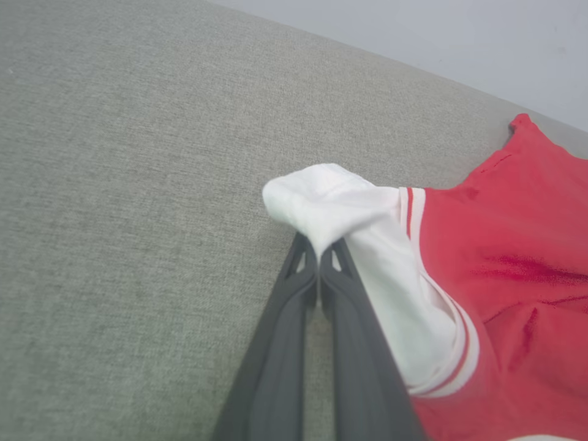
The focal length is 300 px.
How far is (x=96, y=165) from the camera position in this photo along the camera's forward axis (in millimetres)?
172

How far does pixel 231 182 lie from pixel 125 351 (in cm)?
9.9

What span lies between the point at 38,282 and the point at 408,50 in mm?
656

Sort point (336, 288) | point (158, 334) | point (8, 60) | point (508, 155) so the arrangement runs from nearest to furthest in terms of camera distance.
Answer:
point (336, 288)
point (158, 334)
point (8, 60)
point (508, 155)

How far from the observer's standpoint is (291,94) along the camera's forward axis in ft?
0.83

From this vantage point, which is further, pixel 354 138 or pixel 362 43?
pixel 362 43

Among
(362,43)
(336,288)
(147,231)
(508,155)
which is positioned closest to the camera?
(336,288)

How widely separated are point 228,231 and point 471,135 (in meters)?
0.26

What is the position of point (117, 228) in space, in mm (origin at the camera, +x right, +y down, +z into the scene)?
(-85, 4, 155)

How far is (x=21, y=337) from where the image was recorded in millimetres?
125

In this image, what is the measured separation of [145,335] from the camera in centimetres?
13.4

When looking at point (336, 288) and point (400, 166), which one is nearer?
point (336, 288)

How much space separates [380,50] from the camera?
566 millimetres

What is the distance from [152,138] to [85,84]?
6.8 centimetres

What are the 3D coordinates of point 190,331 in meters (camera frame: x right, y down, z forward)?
(-0.045, 0.049, 0.138)

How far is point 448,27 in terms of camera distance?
522mm

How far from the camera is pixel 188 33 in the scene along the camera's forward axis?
281 mm

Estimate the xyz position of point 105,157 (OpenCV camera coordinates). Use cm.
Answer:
(-10.4, -3.5, 17.6)

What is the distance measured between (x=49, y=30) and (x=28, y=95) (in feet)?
0.30

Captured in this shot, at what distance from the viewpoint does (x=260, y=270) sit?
6.26 inches

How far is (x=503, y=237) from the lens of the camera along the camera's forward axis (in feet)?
0.58

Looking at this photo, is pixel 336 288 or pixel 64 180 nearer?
pixel 336 288

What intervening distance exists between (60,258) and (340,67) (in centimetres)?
28.7
